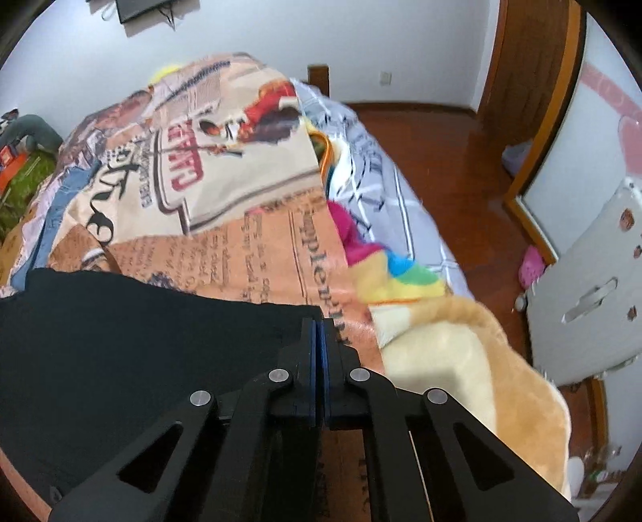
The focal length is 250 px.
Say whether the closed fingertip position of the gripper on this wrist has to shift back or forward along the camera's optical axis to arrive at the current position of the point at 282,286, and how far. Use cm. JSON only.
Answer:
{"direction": "forward", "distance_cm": 4.0}

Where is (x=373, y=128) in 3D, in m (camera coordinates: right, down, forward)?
(0.338, -0.780, 1.220)

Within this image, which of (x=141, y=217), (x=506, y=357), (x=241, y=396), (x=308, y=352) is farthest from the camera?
(x=141, y=217)

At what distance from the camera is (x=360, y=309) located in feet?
0.447

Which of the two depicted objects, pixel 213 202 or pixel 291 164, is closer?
pixel 213 202

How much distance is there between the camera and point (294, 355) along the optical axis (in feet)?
0.295

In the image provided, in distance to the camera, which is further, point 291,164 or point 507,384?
point 291,164

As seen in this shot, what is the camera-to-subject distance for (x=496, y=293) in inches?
27.67

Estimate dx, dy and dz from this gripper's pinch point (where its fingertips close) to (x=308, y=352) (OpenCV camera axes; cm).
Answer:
(-0.3, -0.4, -3.8)

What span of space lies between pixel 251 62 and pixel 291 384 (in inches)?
22.25

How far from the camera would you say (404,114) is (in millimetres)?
1346

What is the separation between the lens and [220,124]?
0.316 meters

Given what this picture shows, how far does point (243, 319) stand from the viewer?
0.453 ft

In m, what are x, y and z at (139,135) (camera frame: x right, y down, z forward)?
(-0.395, -0.297, 0.401)

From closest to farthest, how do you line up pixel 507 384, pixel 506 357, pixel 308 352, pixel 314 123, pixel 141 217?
pixel 308 352 < pixel 507 384 < pixel 506 357 < pixel 141 217 < pixel 314 123

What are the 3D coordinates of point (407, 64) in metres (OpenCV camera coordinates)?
(0.592, -1.290, 1.101)

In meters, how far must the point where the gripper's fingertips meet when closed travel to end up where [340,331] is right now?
0.014

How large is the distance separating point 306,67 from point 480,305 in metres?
1.470

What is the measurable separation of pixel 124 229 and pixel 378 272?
0.256m

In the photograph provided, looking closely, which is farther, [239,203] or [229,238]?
[239,203]

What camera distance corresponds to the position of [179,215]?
21.8cm

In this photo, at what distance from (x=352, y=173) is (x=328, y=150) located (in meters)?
0.040

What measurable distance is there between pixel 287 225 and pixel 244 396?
0.152 metres

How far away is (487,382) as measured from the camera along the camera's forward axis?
117 millimetres

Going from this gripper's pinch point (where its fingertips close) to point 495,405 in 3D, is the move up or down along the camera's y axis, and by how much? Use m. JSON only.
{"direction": "down", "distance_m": 0.051}

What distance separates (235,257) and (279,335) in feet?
0.282

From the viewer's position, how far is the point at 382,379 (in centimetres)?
7.2
